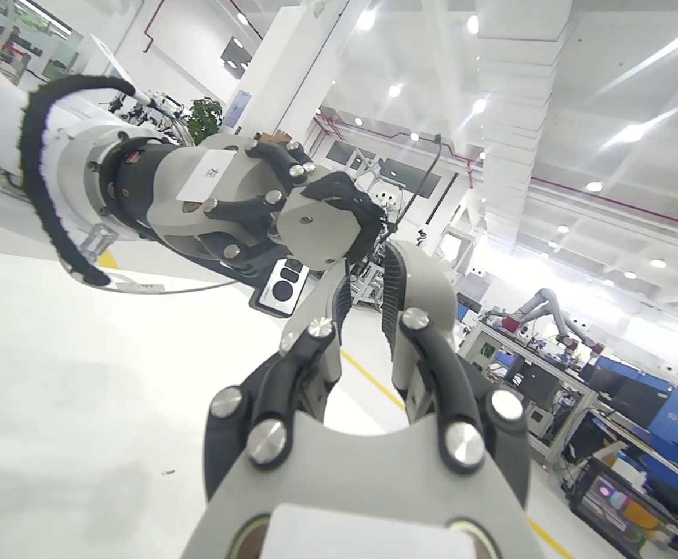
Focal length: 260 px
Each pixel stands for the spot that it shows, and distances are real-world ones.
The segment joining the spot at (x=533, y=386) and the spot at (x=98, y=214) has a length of 3.7 m.
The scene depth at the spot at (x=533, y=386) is 2.8 m.
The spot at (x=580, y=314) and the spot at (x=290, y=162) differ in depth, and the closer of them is the spot at (x=290, y=162).
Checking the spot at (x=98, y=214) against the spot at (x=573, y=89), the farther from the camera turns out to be the spot at (x=573, y=89).
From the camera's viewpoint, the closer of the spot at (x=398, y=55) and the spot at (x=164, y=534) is the spot at (x=164, y=534).
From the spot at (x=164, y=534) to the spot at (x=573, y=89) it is 6.8 m.
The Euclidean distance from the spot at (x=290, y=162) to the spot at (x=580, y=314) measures 8.3 m.
